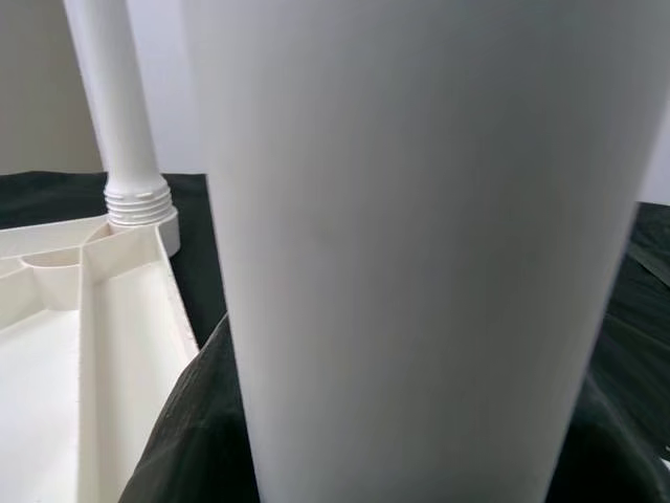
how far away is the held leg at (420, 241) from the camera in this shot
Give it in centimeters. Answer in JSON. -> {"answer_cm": 4.5}
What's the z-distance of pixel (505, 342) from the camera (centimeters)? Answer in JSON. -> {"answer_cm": 5.1}
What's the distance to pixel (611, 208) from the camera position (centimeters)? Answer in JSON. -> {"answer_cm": 5.1}
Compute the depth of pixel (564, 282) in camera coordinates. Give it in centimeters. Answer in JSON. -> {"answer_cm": 5.0}
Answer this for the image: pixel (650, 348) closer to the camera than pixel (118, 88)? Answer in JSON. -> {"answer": true}
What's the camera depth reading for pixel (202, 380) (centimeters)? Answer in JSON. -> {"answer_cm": 6.1}
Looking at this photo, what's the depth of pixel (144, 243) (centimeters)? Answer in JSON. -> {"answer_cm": 34.3}
